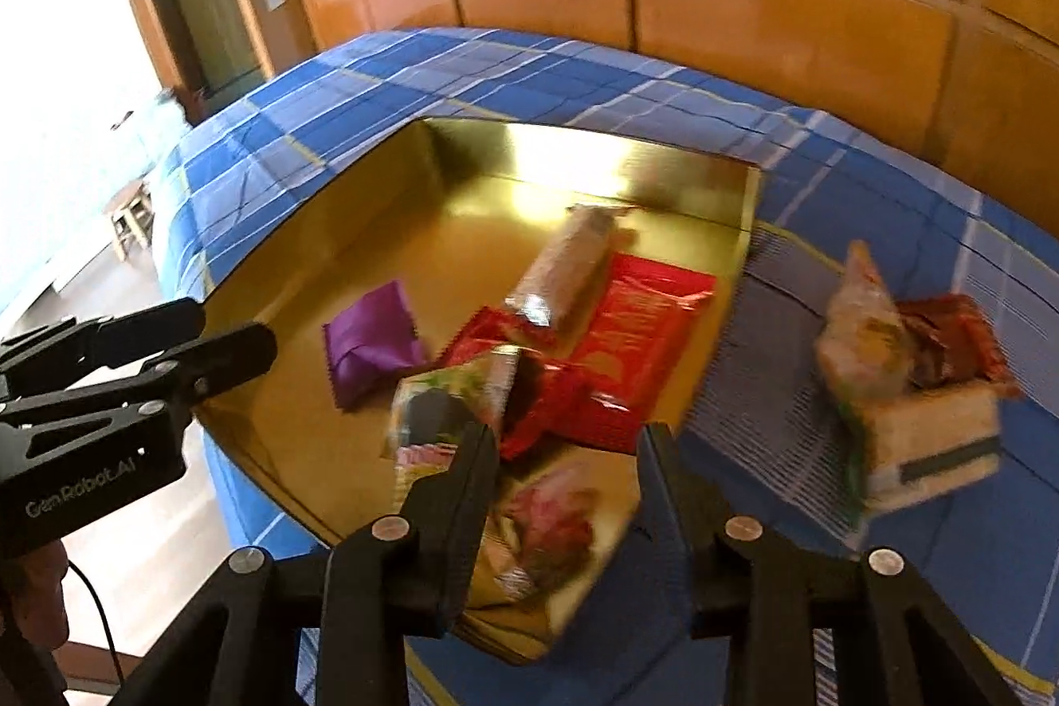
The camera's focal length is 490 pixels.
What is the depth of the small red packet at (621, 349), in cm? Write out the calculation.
Physical span ≈ 4.5 cm
Endpoints: (585, 334), (670, 370)
Span in pixels = √((670 − 585)² + (370 − 334)²) = 92 px
Distance from the camera = focal length × physical span ÷ span in pixels = 490 × 4.5 ÷ 92 = 24.0 cm
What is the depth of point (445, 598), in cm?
6.3
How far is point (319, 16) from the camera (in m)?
1.132
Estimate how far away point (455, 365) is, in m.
0.226
